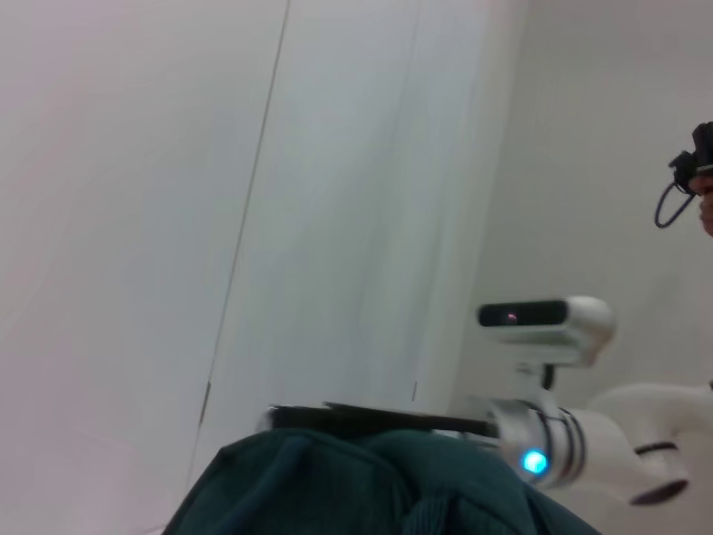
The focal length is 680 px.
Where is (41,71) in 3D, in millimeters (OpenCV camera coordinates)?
(-208, -135, 463)

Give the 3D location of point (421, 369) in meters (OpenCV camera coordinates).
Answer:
(0.143, 0.197, 1.351)

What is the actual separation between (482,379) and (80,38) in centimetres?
129.3

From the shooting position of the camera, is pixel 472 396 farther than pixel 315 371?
Yes

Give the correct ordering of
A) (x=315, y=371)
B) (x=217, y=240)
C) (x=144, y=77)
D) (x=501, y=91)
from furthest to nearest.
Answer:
(x=501, y=91)
(x=315, y=371)
(x=217, y=240)
(x=144, y=77)

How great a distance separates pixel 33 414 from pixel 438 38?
34.76 inches

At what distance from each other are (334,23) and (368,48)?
0.100 m

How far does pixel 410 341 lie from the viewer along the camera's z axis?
1258 millimetres

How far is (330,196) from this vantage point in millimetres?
868

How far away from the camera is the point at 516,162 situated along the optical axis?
1.668 m

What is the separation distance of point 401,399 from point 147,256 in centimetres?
77.3

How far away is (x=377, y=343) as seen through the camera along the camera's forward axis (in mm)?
1105

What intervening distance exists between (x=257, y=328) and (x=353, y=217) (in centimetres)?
25.2

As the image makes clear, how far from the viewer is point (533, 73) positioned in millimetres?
1697

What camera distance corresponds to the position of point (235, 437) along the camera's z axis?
0.763 m

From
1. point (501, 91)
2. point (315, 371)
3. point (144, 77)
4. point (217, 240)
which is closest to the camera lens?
point (144, 77)

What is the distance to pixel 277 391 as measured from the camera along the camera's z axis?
833 mm

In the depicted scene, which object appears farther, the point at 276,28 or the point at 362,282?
the point at 362,282

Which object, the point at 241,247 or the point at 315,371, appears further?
the point at 315,371

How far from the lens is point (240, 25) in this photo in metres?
0.651

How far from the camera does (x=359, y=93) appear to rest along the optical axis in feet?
2.947

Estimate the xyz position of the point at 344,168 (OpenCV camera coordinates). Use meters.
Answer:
(-0.006, -0.135, 0.895)

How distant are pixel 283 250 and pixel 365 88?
10.79 inches
